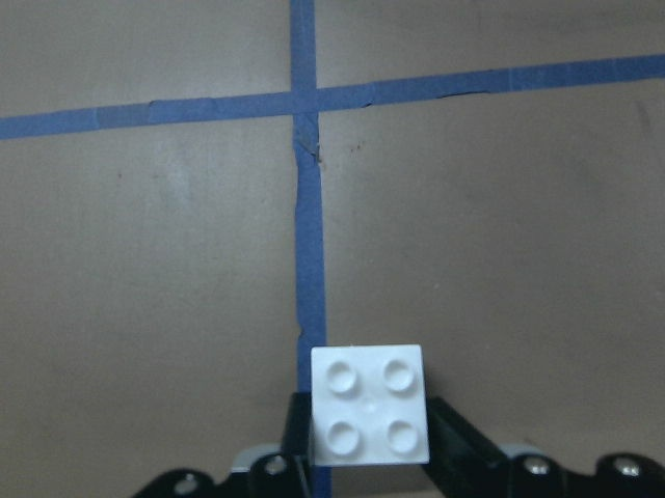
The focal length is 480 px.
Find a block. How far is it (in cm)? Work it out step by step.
Pixel: (368, 388)
Opposite edges: (368, 346), (371, 464)
Apparent size = √((371 − 368)² + (464 − 346)²) = 118 px
Real size ≈ 3.2 cm
Depth = focal length × real size ÷ apparent size = 480 × 3.2 ÷ 118 = 13.0 cm
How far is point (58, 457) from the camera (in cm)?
16.1
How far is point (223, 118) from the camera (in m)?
0.187
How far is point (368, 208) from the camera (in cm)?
17.1
